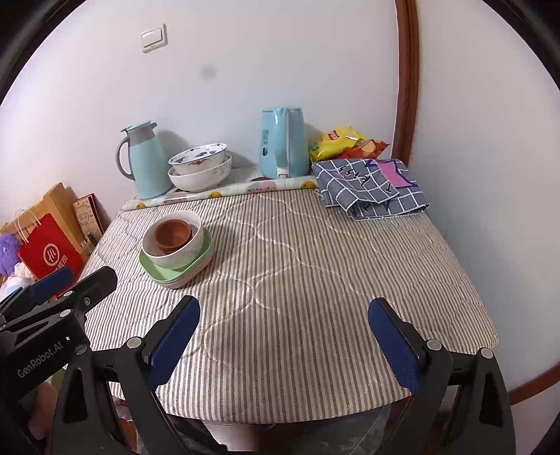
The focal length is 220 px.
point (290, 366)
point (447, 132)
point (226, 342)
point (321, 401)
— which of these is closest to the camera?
point (321, 401)

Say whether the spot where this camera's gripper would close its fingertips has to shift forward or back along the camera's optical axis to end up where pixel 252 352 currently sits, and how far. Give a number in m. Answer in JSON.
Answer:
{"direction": "forward", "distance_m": 0.133}

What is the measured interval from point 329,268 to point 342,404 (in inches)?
8.81

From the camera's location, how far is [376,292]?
1.049 ft

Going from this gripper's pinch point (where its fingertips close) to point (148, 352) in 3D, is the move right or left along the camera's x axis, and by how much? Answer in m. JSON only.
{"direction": "left", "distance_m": 0.054}

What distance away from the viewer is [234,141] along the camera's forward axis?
64.1 centimetres

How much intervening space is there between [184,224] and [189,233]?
0.084ft

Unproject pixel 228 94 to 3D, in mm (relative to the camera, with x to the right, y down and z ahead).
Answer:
(-172, -442, 536)

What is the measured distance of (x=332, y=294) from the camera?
1.062ft

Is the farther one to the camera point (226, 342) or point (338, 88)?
point (338, 88)

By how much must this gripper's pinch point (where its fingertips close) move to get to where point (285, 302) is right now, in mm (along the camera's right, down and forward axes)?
(0, 60, 192)

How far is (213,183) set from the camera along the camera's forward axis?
54.8 cm

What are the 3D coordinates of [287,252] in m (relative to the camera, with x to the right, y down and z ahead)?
(0.006, 0.026, 0.398)

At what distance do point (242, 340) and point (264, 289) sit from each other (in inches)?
3.57

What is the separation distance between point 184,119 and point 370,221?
24.76 inches

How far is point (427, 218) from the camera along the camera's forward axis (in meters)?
0.458

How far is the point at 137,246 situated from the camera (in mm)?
433

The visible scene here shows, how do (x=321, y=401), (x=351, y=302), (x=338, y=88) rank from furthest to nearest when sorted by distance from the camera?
(x=338, y=88)
(x=351, y=302)
(x=321, y=401)

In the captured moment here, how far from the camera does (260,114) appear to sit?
1.941 feet

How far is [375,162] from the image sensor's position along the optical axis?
1.647 feet

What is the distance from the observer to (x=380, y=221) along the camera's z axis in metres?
0.451

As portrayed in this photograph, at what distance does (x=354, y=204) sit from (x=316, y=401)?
1.299ft

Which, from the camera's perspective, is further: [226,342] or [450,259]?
[450,259]

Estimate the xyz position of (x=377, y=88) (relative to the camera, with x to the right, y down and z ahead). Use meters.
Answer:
(0.309, -0.502, 0.542)

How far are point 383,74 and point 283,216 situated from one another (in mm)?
598

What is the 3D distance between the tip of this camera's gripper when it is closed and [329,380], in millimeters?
185
